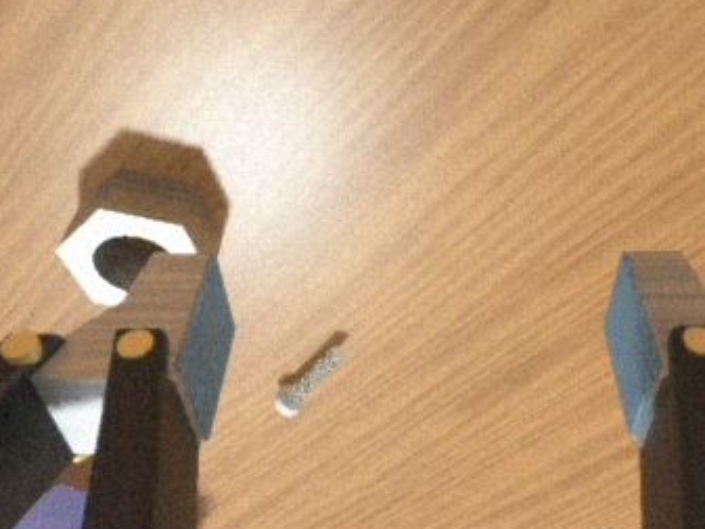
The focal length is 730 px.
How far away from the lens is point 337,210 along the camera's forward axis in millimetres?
197

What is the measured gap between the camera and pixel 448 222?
19.9cm

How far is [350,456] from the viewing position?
27.9 cm

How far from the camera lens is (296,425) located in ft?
0.873

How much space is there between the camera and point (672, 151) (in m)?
0.179

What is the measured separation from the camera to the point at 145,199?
0.605ft

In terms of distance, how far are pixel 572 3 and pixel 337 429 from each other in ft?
0.560

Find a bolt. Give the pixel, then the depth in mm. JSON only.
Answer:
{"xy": [293, 392], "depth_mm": 243}

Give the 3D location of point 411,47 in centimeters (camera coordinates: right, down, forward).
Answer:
(1.3, -4.9, 16.3)

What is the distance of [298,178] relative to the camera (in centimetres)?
19.1

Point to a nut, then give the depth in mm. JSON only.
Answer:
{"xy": [139, 214], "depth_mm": 180}

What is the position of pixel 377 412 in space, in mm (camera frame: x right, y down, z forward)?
(9, 52, 260)

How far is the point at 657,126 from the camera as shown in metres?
0.174
